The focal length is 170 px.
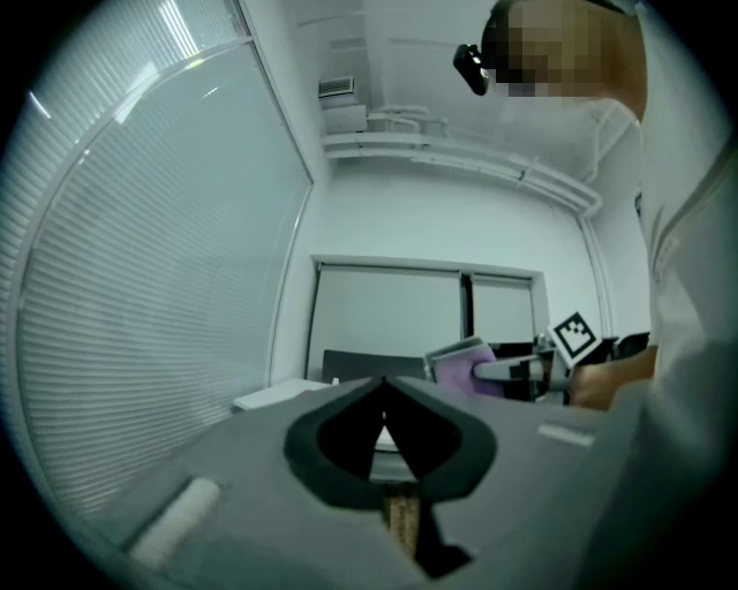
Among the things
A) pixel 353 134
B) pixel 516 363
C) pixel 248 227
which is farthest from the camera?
pixel 353 134

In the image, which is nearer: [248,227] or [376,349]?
[248,227]

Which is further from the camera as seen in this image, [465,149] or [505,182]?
[505,182]

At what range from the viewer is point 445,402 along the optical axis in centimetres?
7.0

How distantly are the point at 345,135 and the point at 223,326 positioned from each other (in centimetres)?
200.0

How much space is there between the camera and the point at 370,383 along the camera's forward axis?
9.9cm

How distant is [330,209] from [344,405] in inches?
76.62

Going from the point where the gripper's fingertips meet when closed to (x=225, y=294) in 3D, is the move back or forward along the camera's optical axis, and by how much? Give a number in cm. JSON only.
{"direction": "forward", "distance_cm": 63.6}

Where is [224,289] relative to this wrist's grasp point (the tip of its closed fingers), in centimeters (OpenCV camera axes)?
(-78.3, -7.3, 62.6)

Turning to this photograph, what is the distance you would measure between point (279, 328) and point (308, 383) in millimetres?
466

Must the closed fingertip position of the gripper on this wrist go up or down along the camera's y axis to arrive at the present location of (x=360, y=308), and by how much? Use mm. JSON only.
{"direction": "down", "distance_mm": 78}

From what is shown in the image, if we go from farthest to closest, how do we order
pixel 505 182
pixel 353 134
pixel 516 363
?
1. pixel 505 182
2. pixel 353 134
3. pixel 516 363

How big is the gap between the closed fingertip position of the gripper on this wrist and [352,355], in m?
1.21

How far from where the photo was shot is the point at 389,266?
5.415 feet

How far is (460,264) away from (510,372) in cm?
149.1

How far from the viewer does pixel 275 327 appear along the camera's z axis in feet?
3.74

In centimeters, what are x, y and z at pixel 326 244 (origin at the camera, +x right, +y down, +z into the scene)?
(-44.7, -46.3, 157.9)

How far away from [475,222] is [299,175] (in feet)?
5.80

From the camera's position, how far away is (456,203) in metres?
1.66

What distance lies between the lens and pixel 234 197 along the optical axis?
2.364 feet

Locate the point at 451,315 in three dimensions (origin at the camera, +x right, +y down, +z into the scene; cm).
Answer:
(70.4, 19.7, 150.6)

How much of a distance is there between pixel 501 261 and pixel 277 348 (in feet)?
6.84

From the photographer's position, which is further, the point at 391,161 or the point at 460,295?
the point at 391,161

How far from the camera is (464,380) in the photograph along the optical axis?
0.797 ft

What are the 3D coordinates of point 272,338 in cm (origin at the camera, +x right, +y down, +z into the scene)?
(-72.0, 31.7, 111.3)

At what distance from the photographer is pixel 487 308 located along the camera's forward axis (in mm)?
1539

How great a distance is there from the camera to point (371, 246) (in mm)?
1551
